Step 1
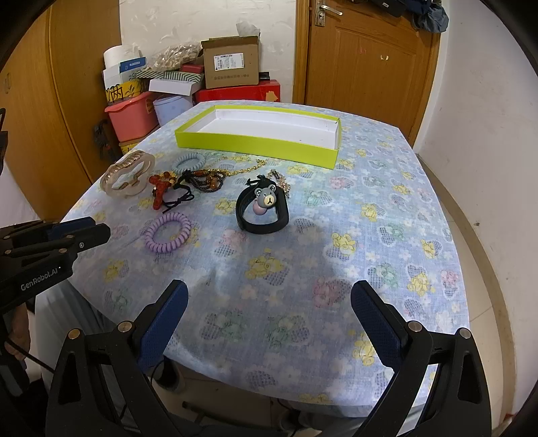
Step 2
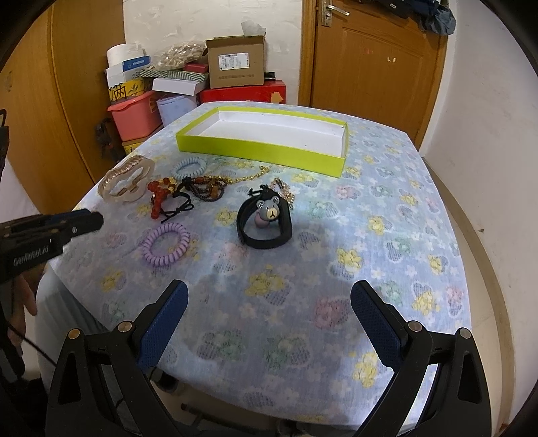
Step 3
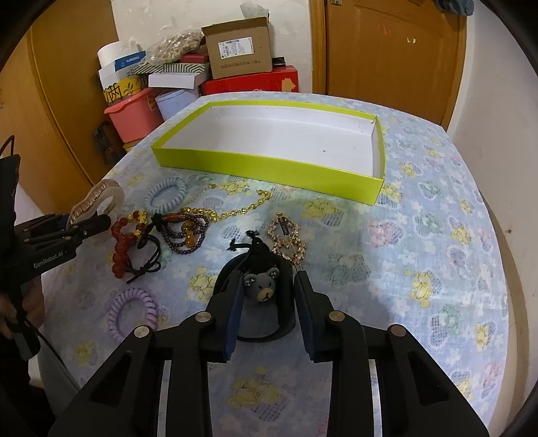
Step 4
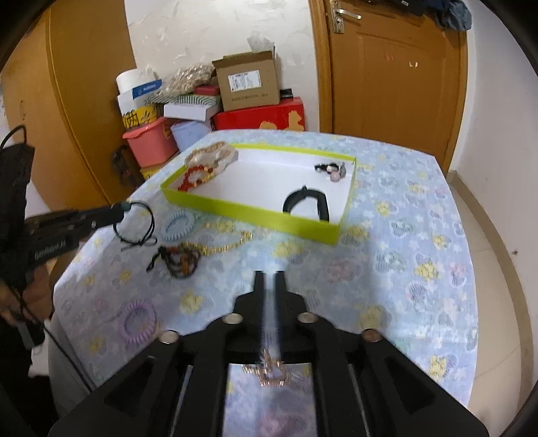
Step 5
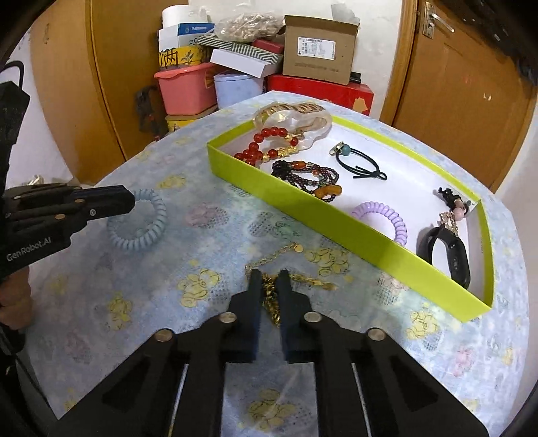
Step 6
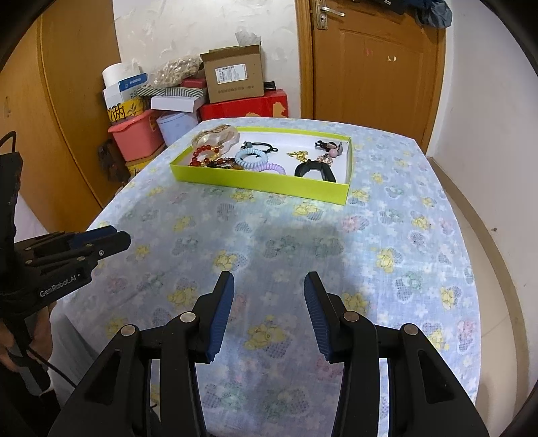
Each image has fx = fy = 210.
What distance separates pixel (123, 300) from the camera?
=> 7.2 inches
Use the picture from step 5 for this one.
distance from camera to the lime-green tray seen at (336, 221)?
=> 5.2 inches
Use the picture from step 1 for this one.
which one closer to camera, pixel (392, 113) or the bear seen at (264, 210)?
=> the bear seen at (264, 210)
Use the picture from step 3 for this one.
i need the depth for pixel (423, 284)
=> 5.0 inches
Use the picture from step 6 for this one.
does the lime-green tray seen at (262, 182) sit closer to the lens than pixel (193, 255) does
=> no
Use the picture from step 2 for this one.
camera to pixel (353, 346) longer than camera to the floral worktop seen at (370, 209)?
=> no
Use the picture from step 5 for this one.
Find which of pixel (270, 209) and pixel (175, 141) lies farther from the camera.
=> pixel (175, 141)
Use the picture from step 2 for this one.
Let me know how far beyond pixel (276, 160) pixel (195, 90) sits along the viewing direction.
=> 16.1 inches
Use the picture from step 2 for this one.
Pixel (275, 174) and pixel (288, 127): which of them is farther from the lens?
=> pixel (288, 127)
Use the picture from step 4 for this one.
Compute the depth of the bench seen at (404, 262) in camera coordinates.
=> 7.4 inches
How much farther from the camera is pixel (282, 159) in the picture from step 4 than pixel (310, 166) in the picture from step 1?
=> 2.1 inches
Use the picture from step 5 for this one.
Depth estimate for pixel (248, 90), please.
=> 24.4 inches
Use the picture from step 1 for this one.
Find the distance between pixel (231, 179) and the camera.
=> 10.6 inches
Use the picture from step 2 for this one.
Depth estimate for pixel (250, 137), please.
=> 13.9 inches
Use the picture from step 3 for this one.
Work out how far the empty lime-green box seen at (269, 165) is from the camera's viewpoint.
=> 7.5 inches
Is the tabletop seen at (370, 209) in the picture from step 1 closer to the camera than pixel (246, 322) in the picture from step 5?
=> no
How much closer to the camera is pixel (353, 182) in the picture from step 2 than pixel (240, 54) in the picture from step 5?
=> 10.3 inches
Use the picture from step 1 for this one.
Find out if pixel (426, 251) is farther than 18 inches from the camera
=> no
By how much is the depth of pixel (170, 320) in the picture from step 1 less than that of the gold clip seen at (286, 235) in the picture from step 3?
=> 3.4 inches
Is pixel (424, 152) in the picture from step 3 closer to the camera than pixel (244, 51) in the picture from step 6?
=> yes
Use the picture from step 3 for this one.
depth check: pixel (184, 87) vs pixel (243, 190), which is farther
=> pixel (184, 87)
